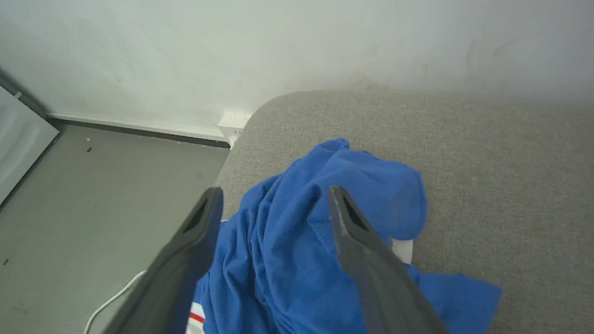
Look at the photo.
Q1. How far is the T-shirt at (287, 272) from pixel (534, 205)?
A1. 24.2 centimeters

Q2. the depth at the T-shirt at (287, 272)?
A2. 22.0 centimeters

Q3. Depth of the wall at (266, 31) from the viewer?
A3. 48.0 centimeters

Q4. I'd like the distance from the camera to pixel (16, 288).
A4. 78.5 centimeters

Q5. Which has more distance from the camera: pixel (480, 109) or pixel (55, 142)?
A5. pixel (55, 142)

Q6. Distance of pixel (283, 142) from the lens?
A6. 39.6 centimeters

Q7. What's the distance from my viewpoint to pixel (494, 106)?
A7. 35.4 centimeters

